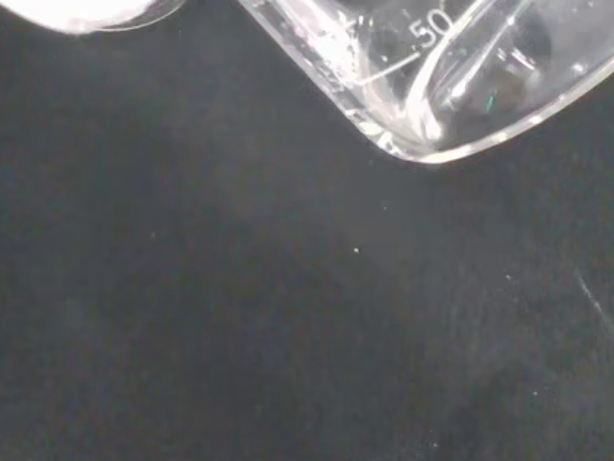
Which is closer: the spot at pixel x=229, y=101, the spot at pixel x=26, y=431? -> The spot at pixel x=26, y=431 is nearer.
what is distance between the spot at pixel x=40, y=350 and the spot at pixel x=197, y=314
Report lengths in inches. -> About 1.6 inches, straight-line.
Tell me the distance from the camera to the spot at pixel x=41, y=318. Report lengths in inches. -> It's about 8.9 inches away.
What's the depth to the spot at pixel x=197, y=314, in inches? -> 9.3 inches.
